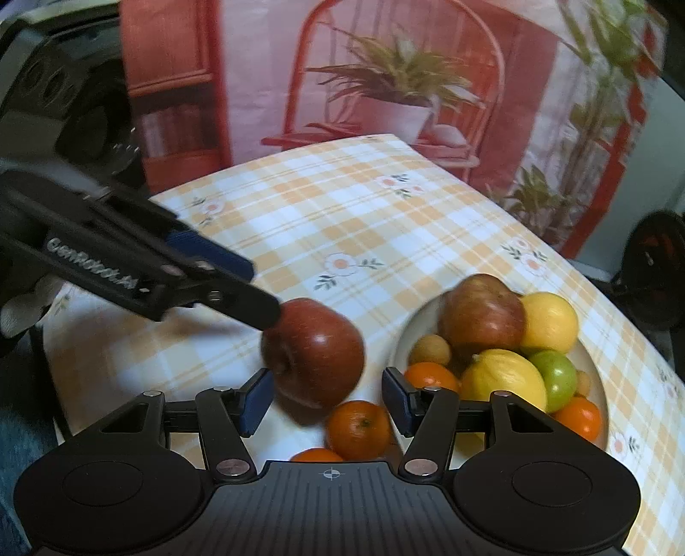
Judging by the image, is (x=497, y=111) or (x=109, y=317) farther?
(x=497, y=111)

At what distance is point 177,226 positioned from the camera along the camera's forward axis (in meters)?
0.17

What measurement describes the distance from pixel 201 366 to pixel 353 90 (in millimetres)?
537

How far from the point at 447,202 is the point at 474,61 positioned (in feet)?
1.15

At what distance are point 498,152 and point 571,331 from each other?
56.5cm

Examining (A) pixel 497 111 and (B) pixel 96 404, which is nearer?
(B) pixel 96 404

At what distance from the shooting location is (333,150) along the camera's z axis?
46.0 centimetres

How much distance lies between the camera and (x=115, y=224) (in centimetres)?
10.5

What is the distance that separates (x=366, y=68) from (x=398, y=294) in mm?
454

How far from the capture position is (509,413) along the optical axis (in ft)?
0.26

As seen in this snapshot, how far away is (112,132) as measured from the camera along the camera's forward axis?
2.706 feet

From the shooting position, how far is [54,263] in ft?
0.24

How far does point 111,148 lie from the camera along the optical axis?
85.2 cm

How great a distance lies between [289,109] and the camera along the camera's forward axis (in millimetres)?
528

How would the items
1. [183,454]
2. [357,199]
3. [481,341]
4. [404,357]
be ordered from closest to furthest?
[183,454] < [481,341] < [404,357] < [357,199]

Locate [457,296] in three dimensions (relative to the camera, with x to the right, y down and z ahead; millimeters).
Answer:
(89, -2, 208)

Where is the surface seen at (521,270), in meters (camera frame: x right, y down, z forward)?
(0.217, -0.033, 0.311)

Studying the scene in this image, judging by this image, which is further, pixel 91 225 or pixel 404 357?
pixel 404 357

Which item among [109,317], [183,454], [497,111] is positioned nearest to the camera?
[183,454]

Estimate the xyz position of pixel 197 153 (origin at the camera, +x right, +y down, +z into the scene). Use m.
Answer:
(-0.266, -0.299, 0.568)

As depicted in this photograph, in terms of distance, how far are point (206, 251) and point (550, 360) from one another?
0.24 meters

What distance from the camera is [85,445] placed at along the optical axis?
0.173 ft

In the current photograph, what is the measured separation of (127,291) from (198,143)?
0.59 metres
